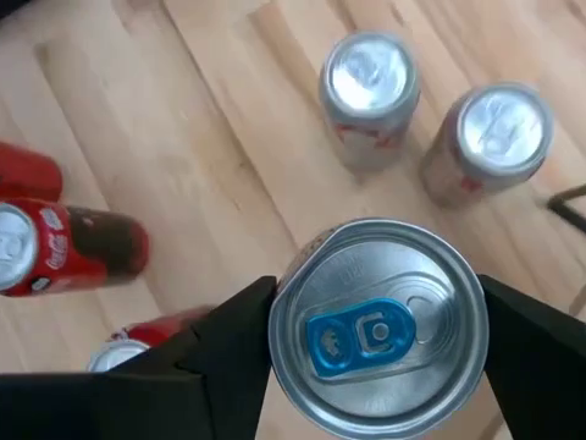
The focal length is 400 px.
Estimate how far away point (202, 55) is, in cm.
37.7
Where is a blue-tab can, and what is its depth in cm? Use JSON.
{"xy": [377, 324], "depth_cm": 9.2}
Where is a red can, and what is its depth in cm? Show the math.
Position in the image: (42, 246)
Edge pixels: (53, 203), (53, 291)
Apparent span = 291 − 203 = 88 px
True span ≈ 5.9 cm
Distance = focal length × true span ÷ apparent span = 400 × 5.9 ÷ 88 = 26.8 cm
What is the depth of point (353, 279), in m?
0.094
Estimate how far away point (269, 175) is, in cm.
36.1
